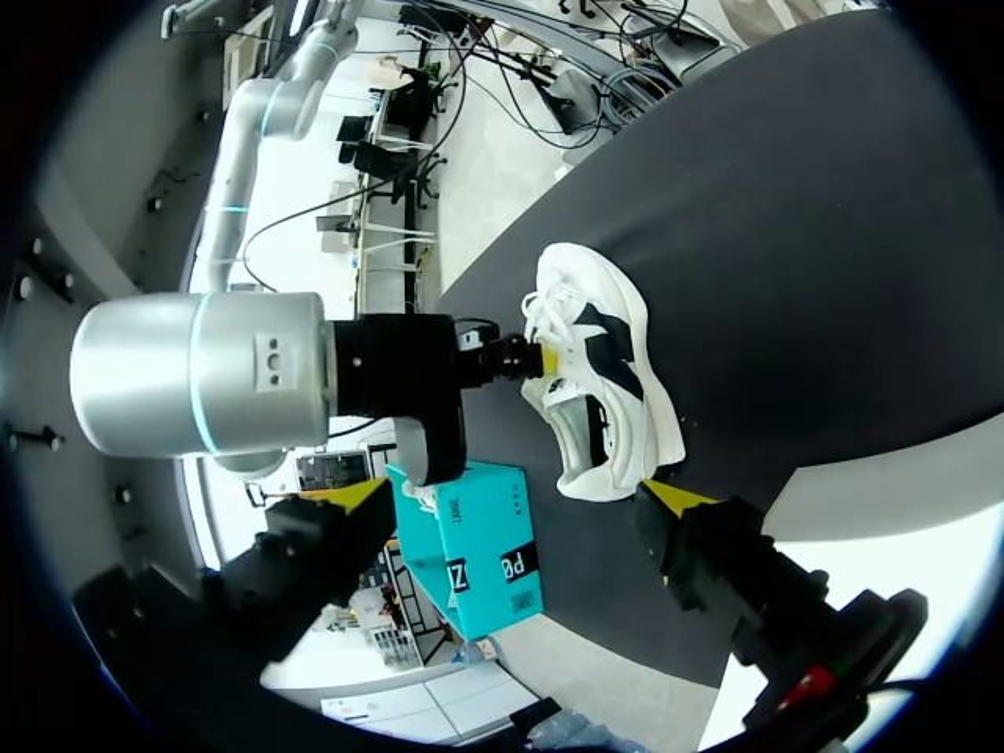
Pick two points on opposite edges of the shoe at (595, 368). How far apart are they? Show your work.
Real size ≈ 13.0 cm
Edges: (522, 390), (647, 354)
Size in the image = √((647 − 522)² + (390 − 354)²) = 130 px
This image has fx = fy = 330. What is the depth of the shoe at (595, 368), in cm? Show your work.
Depth = focal length × real size ÷ size in the image = 330 × 13.0 ÷ 130 = 33.0 cm
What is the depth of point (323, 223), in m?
2.876
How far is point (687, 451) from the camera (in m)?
0.284
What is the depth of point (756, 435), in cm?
22.2
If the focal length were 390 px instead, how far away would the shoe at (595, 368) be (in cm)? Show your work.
Depth = focal length × real size ÷ size in the image = 390 × 13.0 ÷ 130 = 39.0 cm
